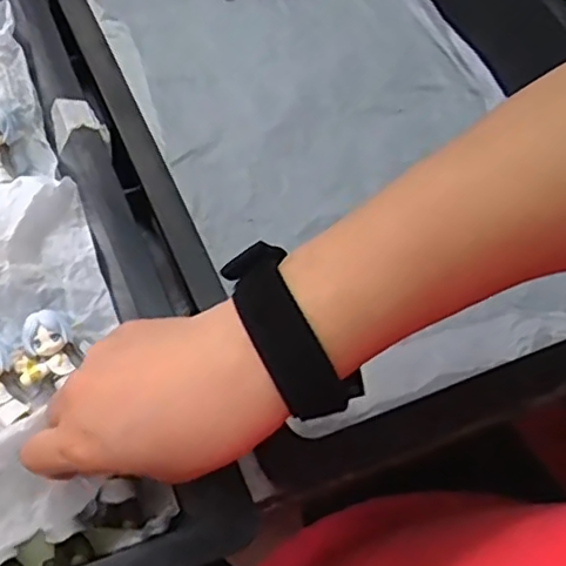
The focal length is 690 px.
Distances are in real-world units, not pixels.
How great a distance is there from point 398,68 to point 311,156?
9.9 centimetres

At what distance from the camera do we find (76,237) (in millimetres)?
387

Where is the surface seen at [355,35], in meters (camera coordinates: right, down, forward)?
(0.050, -0.187, 0.538)

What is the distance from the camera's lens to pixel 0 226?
1.199 feet

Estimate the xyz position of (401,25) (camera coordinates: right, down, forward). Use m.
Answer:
(0.084, -0.196, 0.549)

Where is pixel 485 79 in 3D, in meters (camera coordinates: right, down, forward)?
(0.134, -0.142, 0.516)

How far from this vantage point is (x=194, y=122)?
493 millimetres

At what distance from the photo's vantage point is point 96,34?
403mm

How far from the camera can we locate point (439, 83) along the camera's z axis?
0.53 meters

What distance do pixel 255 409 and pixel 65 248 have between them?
0.595 ft

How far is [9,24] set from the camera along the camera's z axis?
41.5 cm

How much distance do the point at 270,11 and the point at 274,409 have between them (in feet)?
1.27

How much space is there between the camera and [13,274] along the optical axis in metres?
0.37

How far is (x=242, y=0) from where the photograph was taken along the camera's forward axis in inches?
21.59

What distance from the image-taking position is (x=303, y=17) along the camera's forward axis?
0.55 m

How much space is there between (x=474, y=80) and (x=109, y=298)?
0.31 metres

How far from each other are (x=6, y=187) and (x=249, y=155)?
0.18m
